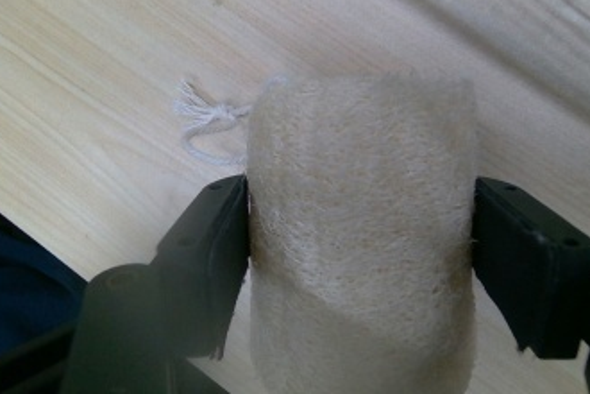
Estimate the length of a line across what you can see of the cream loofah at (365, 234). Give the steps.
Actual size ≈ 4.8 cm
Edge pixels: (251, 234), (469, 234)
Size in pixels = 469 - 251 = 218 px
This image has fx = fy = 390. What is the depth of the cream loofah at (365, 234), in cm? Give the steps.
Distance = focal length × actual size / size in pixels = 390 × 4.8 / 218 = 8.6 cm
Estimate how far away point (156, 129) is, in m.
0.160
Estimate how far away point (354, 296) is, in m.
0.081
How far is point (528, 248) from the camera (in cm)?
7.4
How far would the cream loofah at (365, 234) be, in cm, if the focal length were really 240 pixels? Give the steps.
Distance = focal length × actual size / size in pixels = 240 × 4.8 / 218 = 5.3 cm
